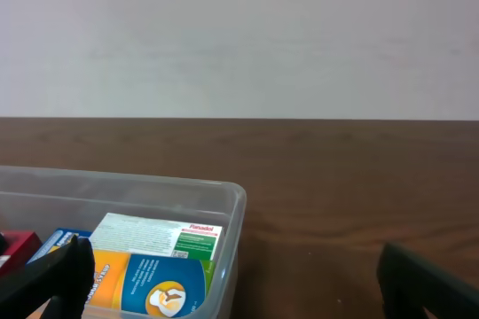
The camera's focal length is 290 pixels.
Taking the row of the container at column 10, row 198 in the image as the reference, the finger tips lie below it.
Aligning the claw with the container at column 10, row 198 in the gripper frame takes 25.4 cm left and 10.3 cm down.
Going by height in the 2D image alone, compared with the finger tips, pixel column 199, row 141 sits higher.
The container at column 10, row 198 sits 33.9 cm from the gripper's fingertips.
